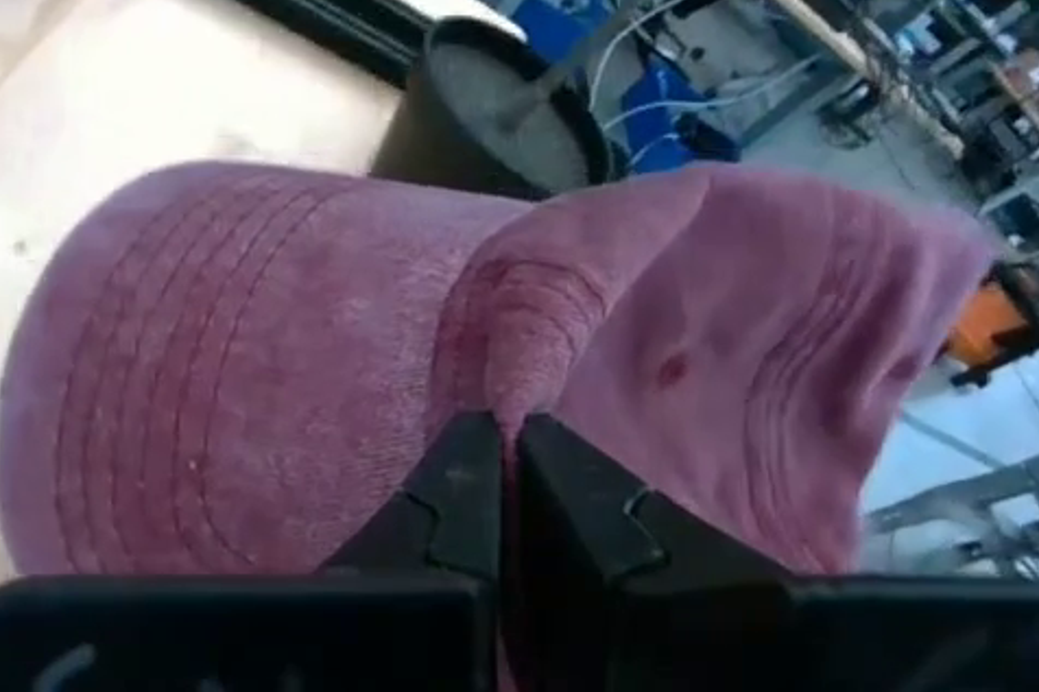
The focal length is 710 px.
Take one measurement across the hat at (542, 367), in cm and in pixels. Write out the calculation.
Actual size ≈ 18.3 cm
Edges: (5, 367), (924, 367)
Apparent size = 924 - 5 = 919 px
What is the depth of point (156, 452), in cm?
11.8
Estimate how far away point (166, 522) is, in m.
0.115
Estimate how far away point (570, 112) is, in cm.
39.3
